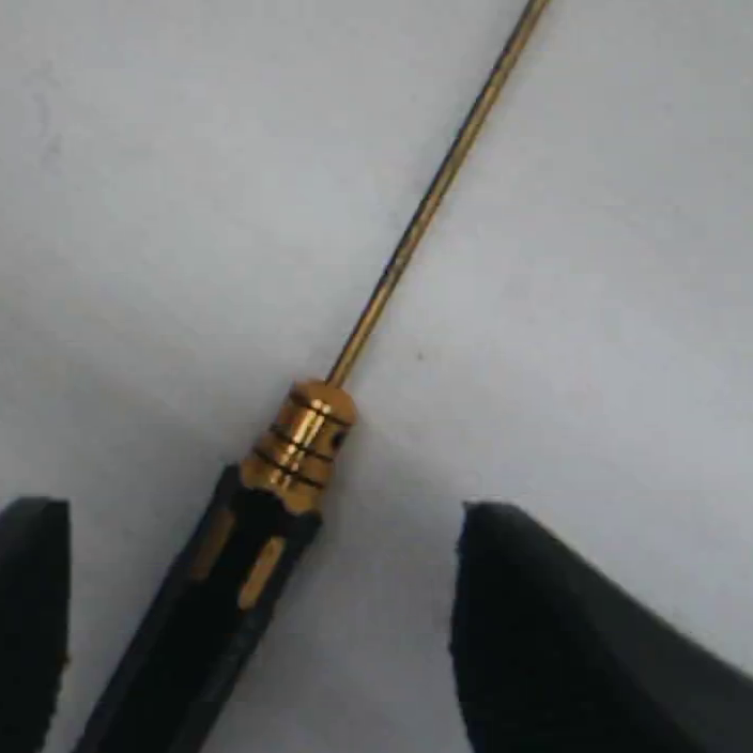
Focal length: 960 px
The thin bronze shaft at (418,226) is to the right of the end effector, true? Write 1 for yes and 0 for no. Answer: 1
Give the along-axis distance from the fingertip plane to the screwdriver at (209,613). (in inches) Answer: about 1.0 inches
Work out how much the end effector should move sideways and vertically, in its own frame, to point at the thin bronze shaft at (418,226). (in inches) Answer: right 1.1 inches, up 1.2 inches
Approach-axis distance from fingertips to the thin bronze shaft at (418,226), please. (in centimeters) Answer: about 6.1 centimeters
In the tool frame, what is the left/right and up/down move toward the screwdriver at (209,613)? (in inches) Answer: left 0.3 inches, down 1.0 inches
